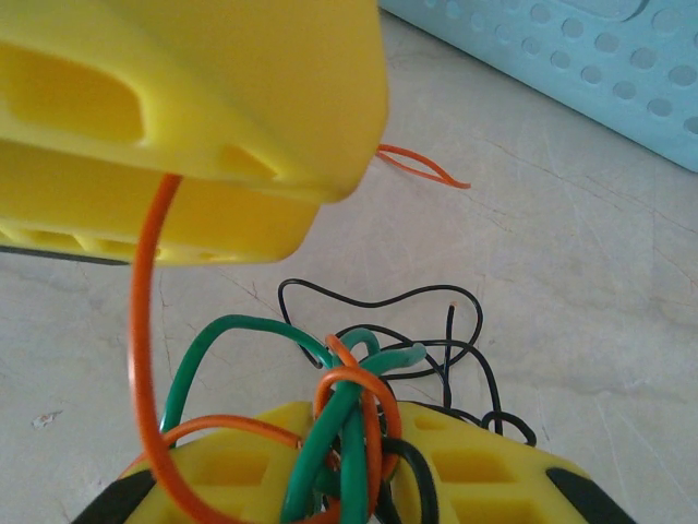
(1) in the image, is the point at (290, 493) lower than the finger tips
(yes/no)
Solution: Yes.
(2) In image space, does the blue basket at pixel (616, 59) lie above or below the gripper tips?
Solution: The blue basket at pixel (616, 59) appears above the gripper tips in the image.
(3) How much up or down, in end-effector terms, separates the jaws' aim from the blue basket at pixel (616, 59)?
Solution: Move 0.071 m up.
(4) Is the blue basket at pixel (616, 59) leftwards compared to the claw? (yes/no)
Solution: No.
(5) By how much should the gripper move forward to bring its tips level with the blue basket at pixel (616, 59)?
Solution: About 0.115 m.
